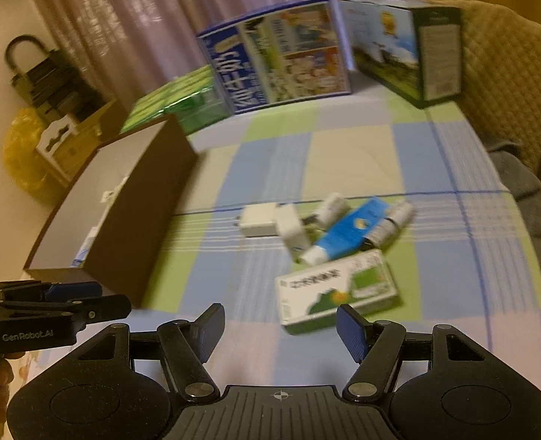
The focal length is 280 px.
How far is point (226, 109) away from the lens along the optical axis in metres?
0.627

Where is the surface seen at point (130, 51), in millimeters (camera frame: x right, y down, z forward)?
(-893, -1086, 1364)

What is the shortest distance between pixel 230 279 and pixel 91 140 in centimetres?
116.4

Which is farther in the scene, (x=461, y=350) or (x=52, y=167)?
(x=52, y=167)

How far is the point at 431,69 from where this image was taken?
1.252ft

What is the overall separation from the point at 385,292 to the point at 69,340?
0.846 feet

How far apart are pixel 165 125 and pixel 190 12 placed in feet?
3.837

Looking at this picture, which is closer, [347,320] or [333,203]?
[347,320]

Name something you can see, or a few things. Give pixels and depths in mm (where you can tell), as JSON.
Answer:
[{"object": "green-and-white carton", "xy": [337, 289], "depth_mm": 260}, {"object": "yellow bag", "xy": [25, 149]}]

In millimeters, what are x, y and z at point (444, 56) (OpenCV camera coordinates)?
(306, -304, 363)

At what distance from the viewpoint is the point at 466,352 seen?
0.062 metres

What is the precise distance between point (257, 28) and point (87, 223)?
54.2 cm

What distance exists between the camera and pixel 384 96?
506 millimetres

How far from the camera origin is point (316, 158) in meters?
0.443

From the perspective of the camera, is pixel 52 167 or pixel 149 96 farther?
pixel 52 167

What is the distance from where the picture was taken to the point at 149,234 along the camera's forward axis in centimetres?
40.8

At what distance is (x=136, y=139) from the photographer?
0.539m

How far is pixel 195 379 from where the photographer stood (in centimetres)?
5.9
